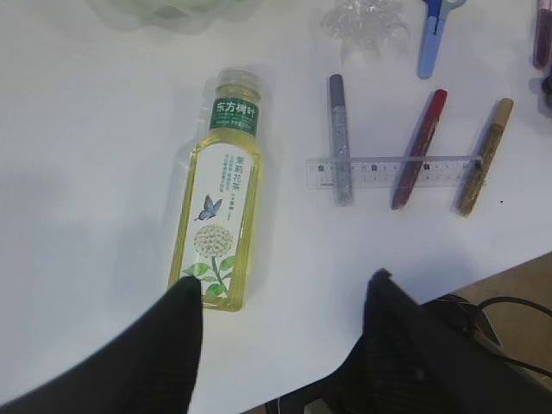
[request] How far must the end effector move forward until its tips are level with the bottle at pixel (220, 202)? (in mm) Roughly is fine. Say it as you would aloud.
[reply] one hundred ninety-nine millimetres
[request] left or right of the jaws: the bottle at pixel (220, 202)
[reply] left
